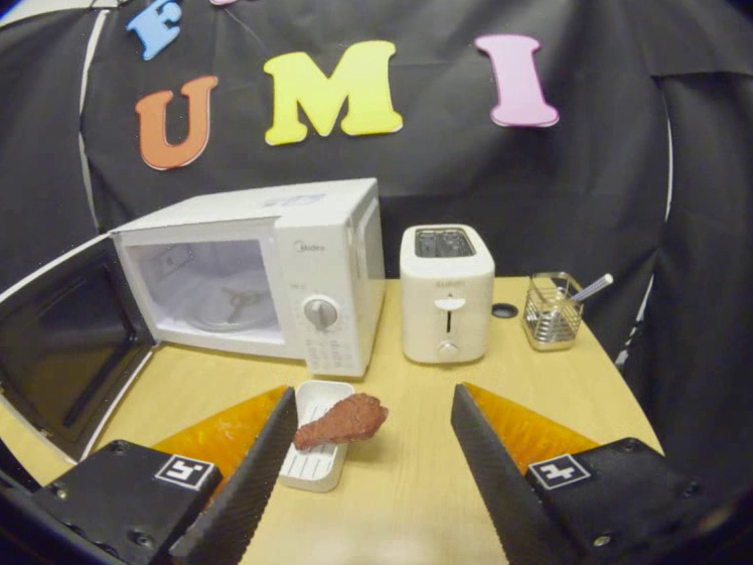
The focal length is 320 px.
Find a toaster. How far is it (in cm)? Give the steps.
Position in the image: (447, 264)
Edge pixels: (401, 294), (492, 294)
Span in pixels = 492 - 401 = 91 px
Real span ≈ 12.1 cm
Distance from the camera = focal length * real span / span in pixels = 320 * 12.1 / 91 = 42.5 cm
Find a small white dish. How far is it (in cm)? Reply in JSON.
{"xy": [313, 467], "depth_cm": 26.2}
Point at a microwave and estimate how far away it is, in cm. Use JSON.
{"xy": [242, 274], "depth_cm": 71.5}
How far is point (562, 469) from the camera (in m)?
0.060
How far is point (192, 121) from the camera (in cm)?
72.2
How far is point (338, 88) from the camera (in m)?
0.682
